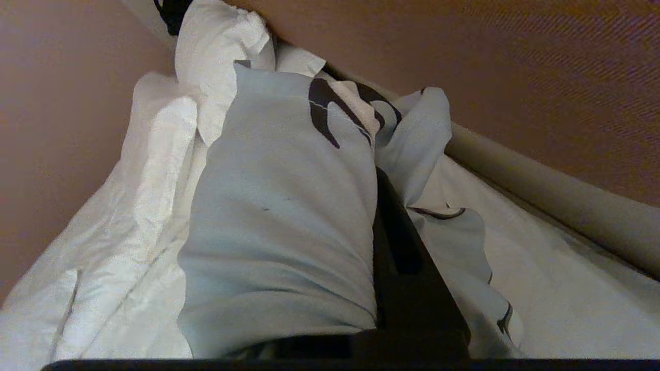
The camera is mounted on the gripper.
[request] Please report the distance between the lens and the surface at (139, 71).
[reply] 1884 millimeters
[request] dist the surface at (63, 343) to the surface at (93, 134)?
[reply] 1152 millimeters
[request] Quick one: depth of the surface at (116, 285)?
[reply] 1125 millimeters
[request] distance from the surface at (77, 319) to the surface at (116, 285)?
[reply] 218 millimeters
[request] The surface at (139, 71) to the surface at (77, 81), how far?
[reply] 308 millimeters
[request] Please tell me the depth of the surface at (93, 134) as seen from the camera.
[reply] 1822 millimeters
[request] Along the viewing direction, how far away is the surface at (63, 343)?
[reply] 1134 millimeters
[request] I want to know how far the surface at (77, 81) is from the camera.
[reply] 1707 millimeters
